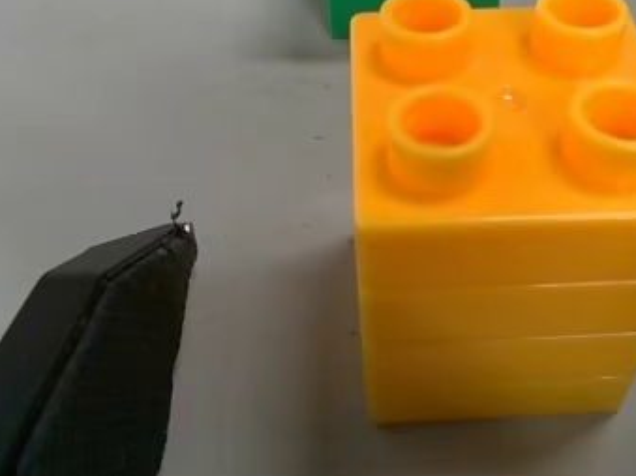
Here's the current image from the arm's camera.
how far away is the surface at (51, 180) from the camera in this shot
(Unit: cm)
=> 12.2 centimeters
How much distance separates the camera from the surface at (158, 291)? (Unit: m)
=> 0.090 meters
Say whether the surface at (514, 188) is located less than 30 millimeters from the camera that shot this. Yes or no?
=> No
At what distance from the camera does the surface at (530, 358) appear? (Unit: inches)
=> 3.1 inches
